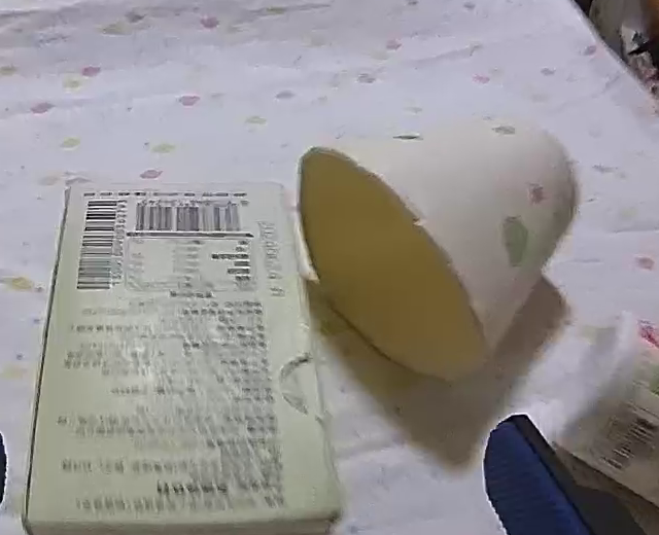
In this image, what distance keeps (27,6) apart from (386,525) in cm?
31.3

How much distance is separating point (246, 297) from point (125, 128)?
0.136m

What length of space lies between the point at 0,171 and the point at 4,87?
6.5 cm

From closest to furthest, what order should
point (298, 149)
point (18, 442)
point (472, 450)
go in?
point (18, 442)
point (472, 450)
point (298, 149)

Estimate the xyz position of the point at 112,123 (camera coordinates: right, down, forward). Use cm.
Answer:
(-9.7, -6.6, 27.0)

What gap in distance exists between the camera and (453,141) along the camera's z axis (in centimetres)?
20.3

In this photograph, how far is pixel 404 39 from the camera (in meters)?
0.353

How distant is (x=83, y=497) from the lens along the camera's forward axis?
0.129 meters

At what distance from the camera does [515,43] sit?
37.2cm

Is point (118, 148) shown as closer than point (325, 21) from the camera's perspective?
Yes

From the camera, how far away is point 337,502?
0.459 feet

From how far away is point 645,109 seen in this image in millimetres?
358

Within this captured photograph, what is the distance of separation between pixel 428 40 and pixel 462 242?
0.222 metres

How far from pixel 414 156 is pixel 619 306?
0.118 meters

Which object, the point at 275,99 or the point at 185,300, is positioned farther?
the point at 275,99

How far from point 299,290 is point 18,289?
0.326 ft

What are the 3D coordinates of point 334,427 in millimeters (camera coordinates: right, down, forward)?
(2, 48, 187)

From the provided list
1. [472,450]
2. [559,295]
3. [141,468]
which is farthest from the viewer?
[559,295]

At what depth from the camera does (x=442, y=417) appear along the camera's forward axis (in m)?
0.195

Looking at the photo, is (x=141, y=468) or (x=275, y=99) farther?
(x=275, y=99)

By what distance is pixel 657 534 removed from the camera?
0.175 m

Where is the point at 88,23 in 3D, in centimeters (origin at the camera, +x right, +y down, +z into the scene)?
(-12.7, -13.3, 30.5)

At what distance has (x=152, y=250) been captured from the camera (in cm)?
18.1
